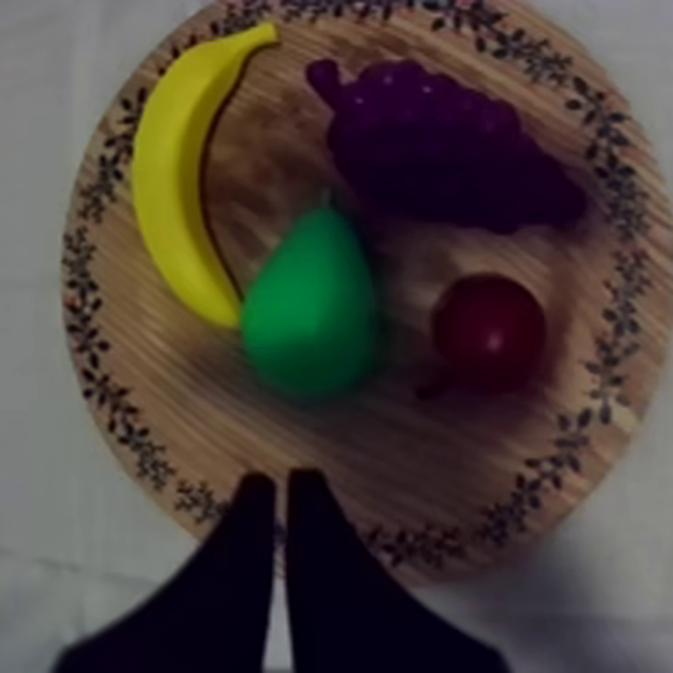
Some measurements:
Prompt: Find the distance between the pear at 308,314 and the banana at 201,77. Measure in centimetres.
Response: 12.6cm

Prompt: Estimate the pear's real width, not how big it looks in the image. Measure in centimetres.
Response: 5.7cm

